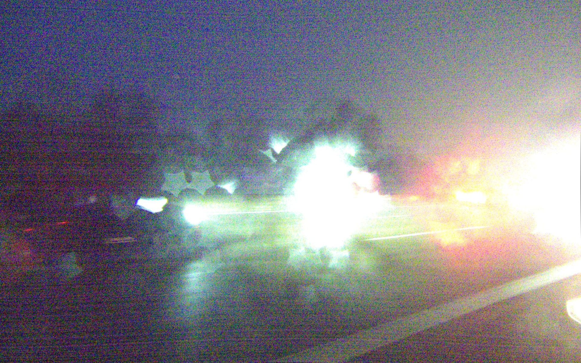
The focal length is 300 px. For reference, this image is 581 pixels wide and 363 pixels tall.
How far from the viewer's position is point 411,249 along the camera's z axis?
22.5ft

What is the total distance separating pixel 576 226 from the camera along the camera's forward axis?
36.5 ft

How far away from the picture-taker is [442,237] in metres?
8.51

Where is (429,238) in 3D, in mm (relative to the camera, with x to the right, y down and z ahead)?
(3754, 1446, 8150)

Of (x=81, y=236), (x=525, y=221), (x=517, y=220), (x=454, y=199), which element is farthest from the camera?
(x=454, y=199)

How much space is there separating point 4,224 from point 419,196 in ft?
78.0

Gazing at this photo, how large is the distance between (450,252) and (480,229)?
4.39 metres

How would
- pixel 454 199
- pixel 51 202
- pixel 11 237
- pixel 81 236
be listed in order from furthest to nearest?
1. pixel 454 199
2. pixel 51 202
3. pixel 81 236
4. pixel 11 237

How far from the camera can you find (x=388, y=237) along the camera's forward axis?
8463 mm

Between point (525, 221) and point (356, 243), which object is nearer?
point (356, 243)

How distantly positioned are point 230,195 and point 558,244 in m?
12.5

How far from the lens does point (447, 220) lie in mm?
12442

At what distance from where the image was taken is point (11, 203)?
4.94 meters

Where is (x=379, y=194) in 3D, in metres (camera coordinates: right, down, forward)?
(6.14, 0.77, 21.00)

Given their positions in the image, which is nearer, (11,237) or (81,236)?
(11,237)

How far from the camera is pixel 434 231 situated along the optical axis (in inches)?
371

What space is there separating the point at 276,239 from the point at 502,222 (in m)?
10.2

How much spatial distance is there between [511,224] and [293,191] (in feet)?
33.2

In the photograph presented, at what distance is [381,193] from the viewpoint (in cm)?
2105

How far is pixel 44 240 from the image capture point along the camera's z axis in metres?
5.13

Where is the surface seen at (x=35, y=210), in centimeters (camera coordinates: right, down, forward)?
(-436, 44, 504)

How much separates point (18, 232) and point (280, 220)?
7.51 m

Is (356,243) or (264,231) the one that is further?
(264,231)
